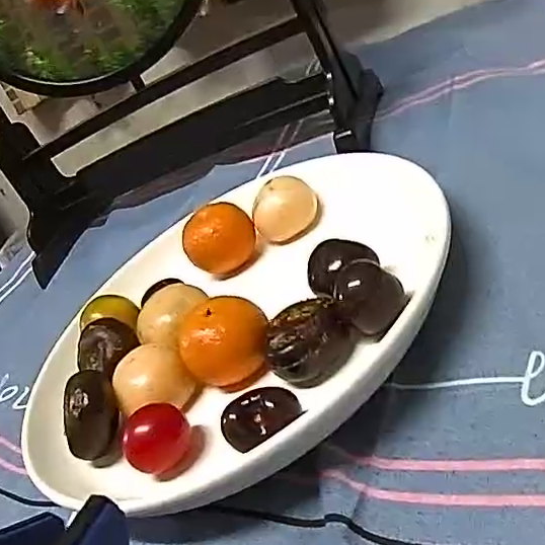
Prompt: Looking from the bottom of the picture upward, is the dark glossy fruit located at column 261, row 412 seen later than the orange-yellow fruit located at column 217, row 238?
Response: no

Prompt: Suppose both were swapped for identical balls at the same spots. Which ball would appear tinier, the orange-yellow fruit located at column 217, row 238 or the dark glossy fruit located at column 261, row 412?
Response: the orange-yellow fruit

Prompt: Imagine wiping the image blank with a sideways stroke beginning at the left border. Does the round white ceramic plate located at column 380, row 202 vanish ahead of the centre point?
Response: no

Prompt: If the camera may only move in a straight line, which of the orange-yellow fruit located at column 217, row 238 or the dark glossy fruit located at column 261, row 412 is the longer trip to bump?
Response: the orange-yellow fruit

